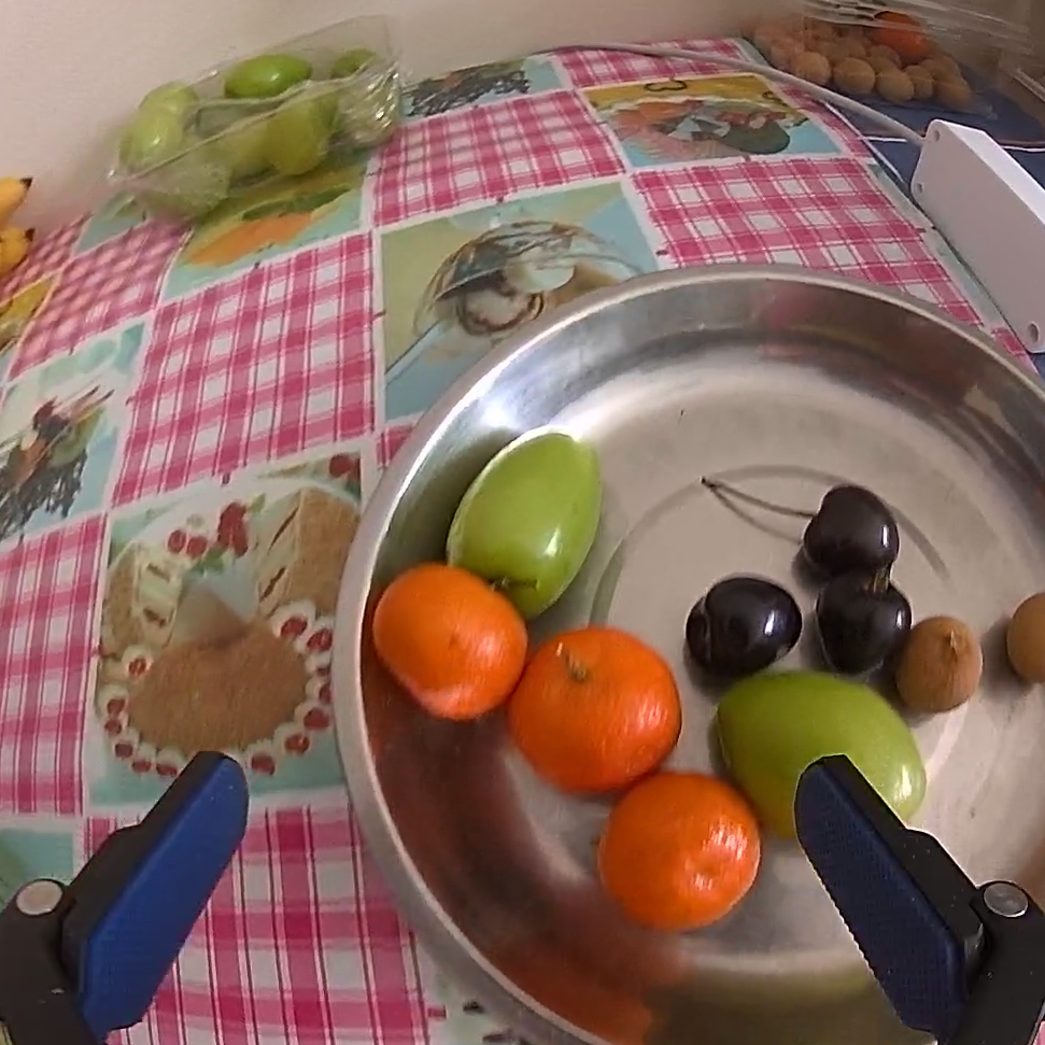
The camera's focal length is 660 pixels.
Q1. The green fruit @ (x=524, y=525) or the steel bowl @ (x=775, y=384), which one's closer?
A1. The green fruit.

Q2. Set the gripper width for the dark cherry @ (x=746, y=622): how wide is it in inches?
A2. 1.1 in.

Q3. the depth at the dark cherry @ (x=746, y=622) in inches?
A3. 6.0 in.

